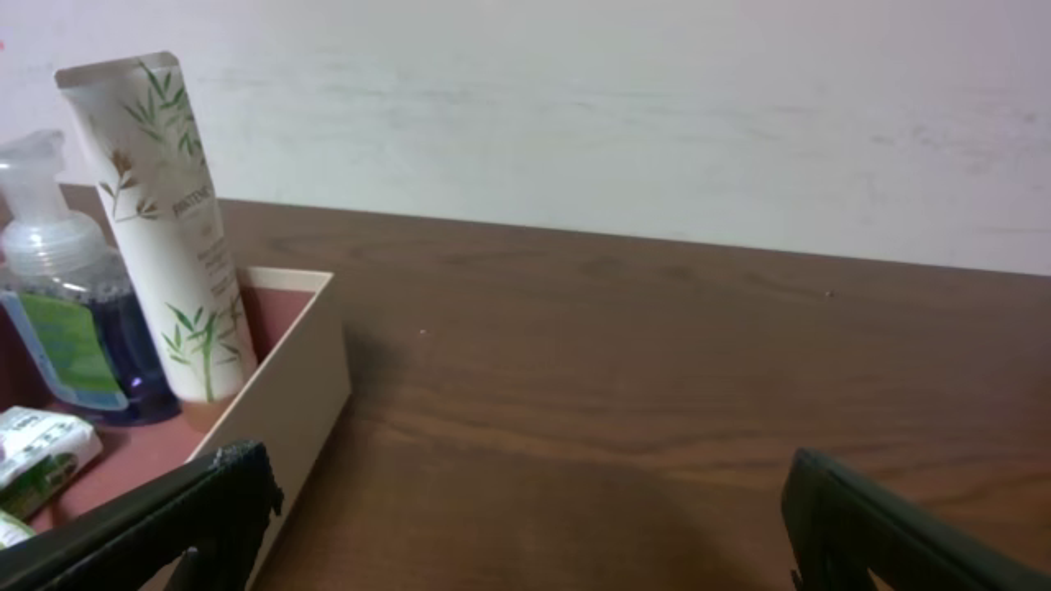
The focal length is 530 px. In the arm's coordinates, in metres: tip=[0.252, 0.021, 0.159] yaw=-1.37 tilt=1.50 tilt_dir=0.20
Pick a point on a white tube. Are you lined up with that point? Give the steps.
White tube: pixel (125, 92)
Going straight down, the gripper lands: below the picture
Gap right in the picture ≈ -0.183 m
Gap up in the picture ≈ 0.189 m
Picture right, in the arm's axes = (cos(yaw), sin(yaw)) = (cos(-1.37), sin(-1.37)) = (0.199, -0.980)
Picture up, in the arm's axes = (-sin(yaw), cos(yaw)) = (0.980, 0.199)
Move = gap right × picture right + gap up × picture up = -0.183 × (0.199, -0.980) + 0.189 × (0.980, 0.199) = (0.149, 0.217) m
Goal = tip + move = (0.252, 0.021) + (0.149, 0.217) = (0.401, 0.238) m
Distance to move = √(0.149² + 0.217²) = 0.263 m
Lined up (within 0.02 m)? 0.263 ≥ 0.02, so no
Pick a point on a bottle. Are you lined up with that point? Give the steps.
Bottle: pixel (68, 294)
Going straight down, the gripper lands: below the picture
Gap right in the picture ≈ -0.240 m
Gap up in the picture ≈ 0.175 m
Picture right, in the arm's axes = (cos(yaw), sin(yaw)) = (cos(-1.37), sin(-1.37)) = (0.199, -0.980)
Picture up, in the arm's axes = (-sin(yaw), cos(yaw)) = (0.980, 0.199)
Move = gap right × picture right + gap up × picture up = -0.240 × (0.199, -0.980) + 0.175 × (0.980, 0.199) = (0.124, 0.270) m
Goal = tip + move = (0.252, 0.021) + (0.124, 0.270) = (0.376, 0.291) m
Distance to move = √(0.124² + 0.270²) = 0.297 m
Lined up (within 0.02 m)? 0.297 ≥ 0.02, so no
